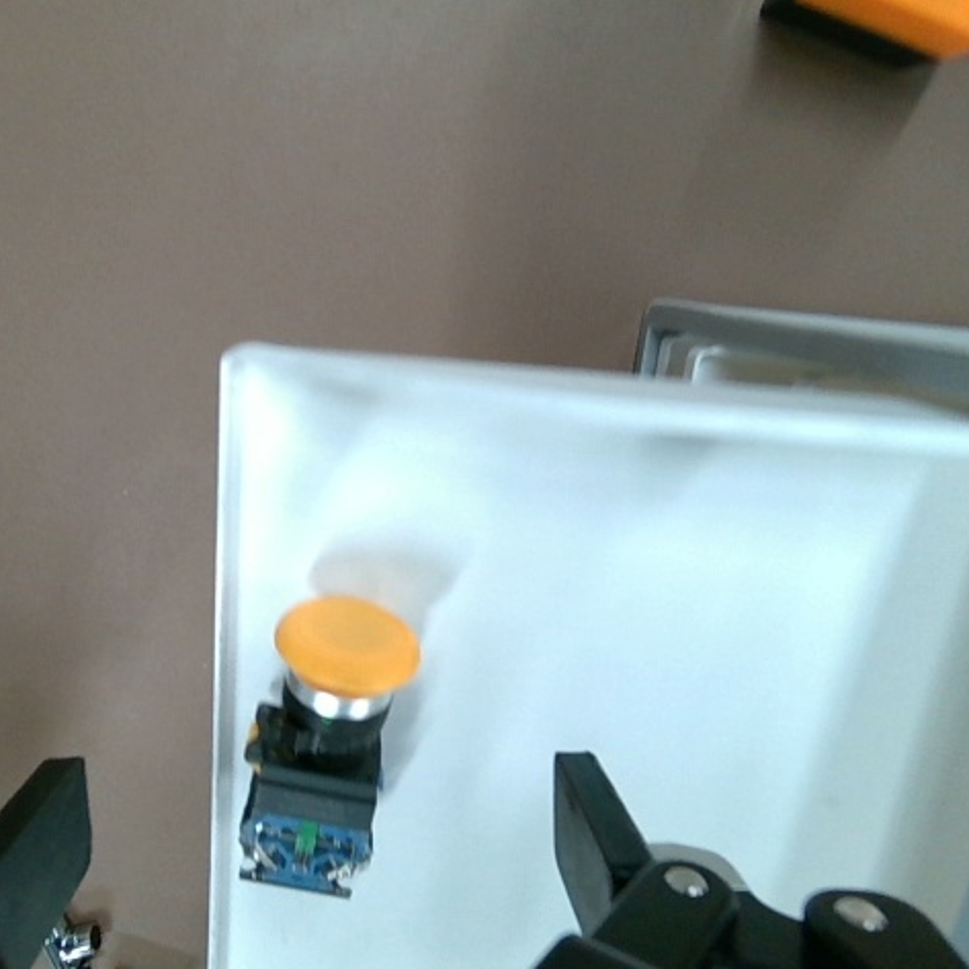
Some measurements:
Q1. Can I get the width of the orange cap seen at 343,646? Give it in m. Answer in JSON.
A1. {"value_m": 0.04}

Q2. Find the distance between the orange cap seen at 343,646 and the camera. Give it in m. Answer in JSON.
A2. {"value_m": 0.21}

